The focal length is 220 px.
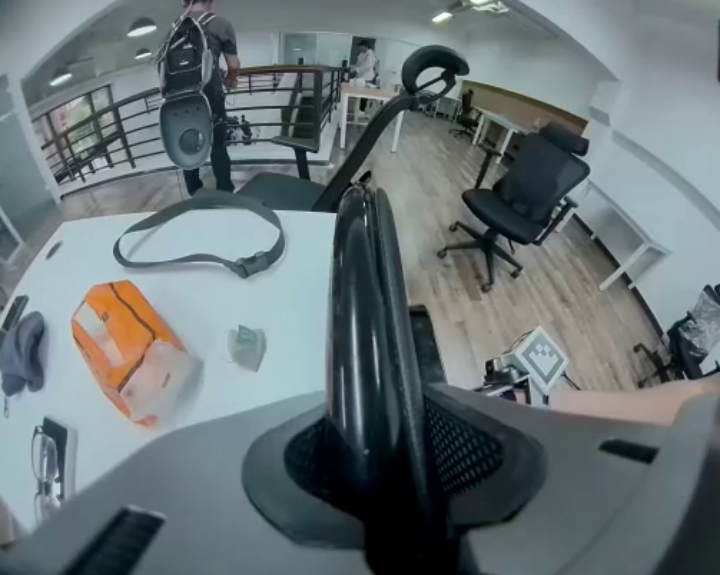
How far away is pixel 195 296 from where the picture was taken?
25.0cm

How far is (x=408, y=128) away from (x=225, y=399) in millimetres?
5022

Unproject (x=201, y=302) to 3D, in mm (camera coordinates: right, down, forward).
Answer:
(-201, 19, 246)

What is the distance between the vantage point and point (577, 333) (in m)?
1.11

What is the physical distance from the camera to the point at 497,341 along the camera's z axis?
1067mm

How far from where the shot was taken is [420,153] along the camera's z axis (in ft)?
9.07

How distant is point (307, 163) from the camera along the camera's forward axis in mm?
998

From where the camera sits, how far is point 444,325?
111.0cm

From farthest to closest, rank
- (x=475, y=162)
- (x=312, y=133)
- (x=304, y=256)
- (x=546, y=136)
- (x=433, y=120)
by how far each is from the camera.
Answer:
(x=433, y=120), (x=475, y=162), (x=312, y=133), (x=546, y=136), (x=304, y=256)

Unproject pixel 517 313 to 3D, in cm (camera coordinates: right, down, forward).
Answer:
(102.4, 18.1, 118.9)

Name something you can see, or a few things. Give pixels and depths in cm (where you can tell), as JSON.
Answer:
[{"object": "office chair", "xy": [524, 193], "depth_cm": 116.7}, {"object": "orange pack", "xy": [130, 351]}, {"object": "white table", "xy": [289, 308], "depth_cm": 25.5}, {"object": "grey strap", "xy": [202, 229], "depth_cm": 32.0}, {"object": "backpack", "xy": [195, 57]}]

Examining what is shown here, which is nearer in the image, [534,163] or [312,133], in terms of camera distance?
[534,163]

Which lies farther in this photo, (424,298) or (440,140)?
(440,140)

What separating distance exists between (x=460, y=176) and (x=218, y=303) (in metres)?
3.00

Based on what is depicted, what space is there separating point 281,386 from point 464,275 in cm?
140.3

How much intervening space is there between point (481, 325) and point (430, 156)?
270.4 cm

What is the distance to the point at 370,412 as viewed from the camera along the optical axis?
7.4cm

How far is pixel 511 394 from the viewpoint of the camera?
20.7 cm
